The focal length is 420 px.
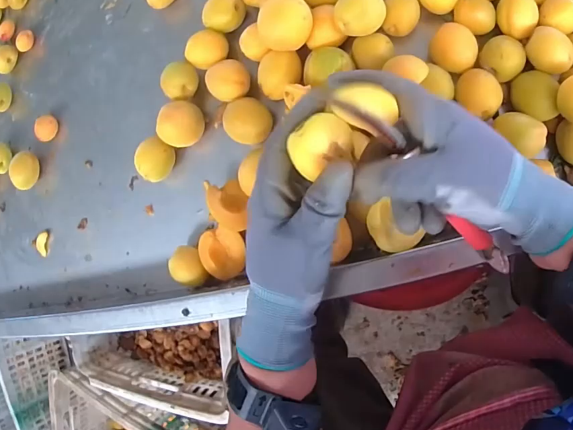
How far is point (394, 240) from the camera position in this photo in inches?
13.17

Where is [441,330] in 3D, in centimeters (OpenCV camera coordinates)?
(28.7, 22.9, 74.0)

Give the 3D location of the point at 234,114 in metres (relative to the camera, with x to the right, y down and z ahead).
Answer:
(-0.052, -0.092, 0.386)

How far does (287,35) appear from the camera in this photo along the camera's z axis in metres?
0.338

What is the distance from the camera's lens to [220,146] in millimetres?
441

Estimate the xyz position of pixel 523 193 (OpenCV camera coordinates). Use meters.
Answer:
(0.139, -0.011, 0.217)

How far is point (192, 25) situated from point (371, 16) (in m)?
0.224

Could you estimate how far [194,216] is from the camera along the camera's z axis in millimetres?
436

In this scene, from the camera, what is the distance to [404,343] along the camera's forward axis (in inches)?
30.03

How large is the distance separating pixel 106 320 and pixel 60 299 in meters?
0.139

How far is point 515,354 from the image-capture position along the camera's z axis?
1.272ft

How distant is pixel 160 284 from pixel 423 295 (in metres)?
0.324

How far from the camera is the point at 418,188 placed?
9.16 inches

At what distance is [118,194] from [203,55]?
188mm

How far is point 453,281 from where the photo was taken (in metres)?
0.489

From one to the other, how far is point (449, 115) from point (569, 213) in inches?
3.95

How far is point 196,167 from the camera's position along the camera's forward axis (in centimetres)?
44.3
